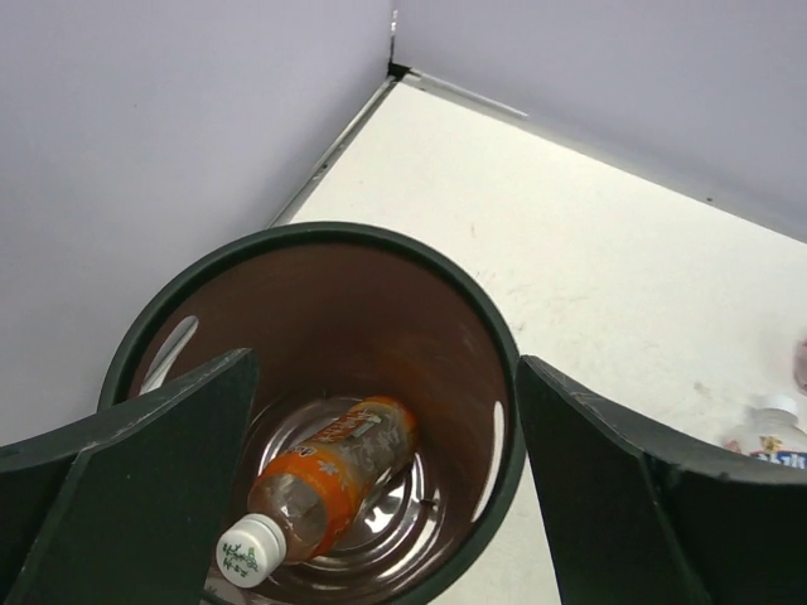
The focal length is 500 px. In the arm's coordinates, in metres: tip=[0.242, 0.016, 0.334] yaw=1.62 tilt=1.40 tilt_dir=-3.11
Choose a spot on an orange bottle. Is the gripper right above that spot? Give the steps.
Orange bottle: pixel (309, 494)
Going straight down, the gripper lands at: (371, 482)
Gap right in the picture ≈ -0.034 m
Gap up in the picture ≈ -0.015 m
Picture right, in the arm's axes = (cos(yaw), sin(yaw)) = (cos(1.62), sin(1.62)) = (-0.049, 0.999)
Picture up, in the arm's axes = (-sin(yaw), cos(yaw)) = (-0.999, -0.049)
Move = gap right × picture right + gap up × picture up = -0.034 × (-0.049, 0.999) + (-0.015) × (-0.999, -0.049) = (0.017, -0.033) m
New position = tip + move = (0.242, 0.016) + (0.017, -0.033) = (0.259, -0.017) m
Length of the move = √(0.017² + (-0.033)²) = 0.037 m
Lined up (within 0.02 m)? 0.037 ≥ 0.02, so no
